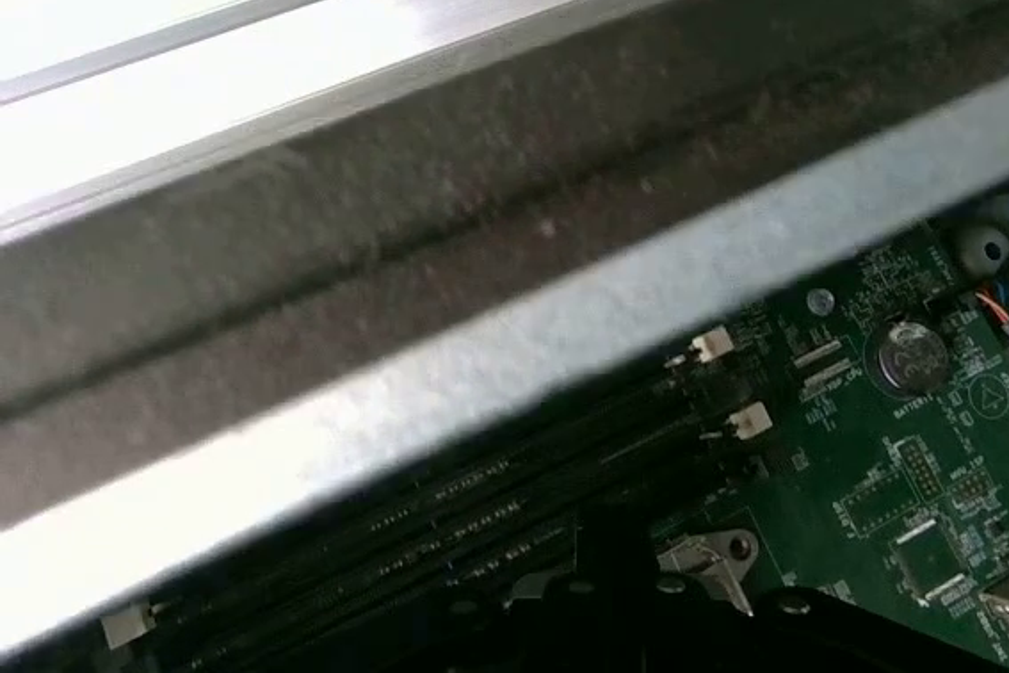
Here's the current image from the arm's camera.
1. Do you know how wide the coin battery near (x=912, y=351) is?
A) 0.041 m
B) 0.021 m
B) 0.021 m
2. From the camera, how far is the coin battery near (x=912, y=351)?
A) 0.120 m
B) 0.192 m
B) 0.192 m
